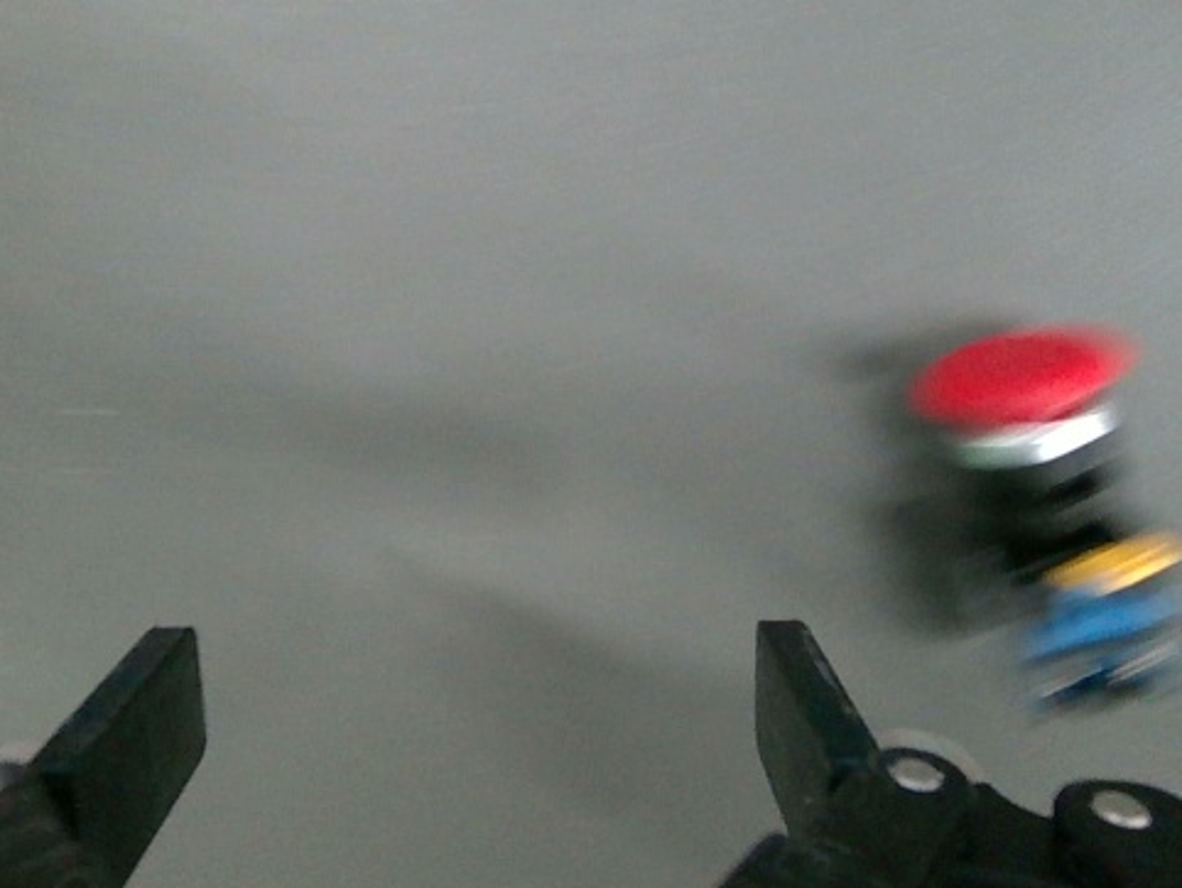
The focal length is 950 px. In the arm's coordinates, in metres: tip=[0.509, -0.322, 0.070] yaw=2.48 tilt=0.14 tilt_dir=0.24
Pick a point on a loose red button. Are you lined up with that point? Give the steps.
Loose red button: pixel (1026, 464)
Going straight down, the gripper lands at: (529, 510)
Offset right in the picture: about 0.107 m
Offset up in the picture: about 0.026 m
Picture right, in the arm's axes = (cos(yaw), sin(yaw)) = (cos(2.48), sin(2.48)) = (-0.789, 0.614)
Picture up, in the arm's axes = (-sin(yaw), cos(yaw)) = (-0.614, -0.789)
Move = offset right * picture right + offset up * picture up = 0.107 * (-0.789, 0.614) + 0.026 * (-0.614, -0.789) = (-0.100, 0.045) m
Goal = tip + move = (0.509, -0.322) + (-0.100, 0.045) = (0.409, -0.277) m
Length of the move = sqrt((-0.100)^2 + 0.045^2) = 0.110 m
Lined up (within 0.02 m)? 0.110 >= 0.02, so no
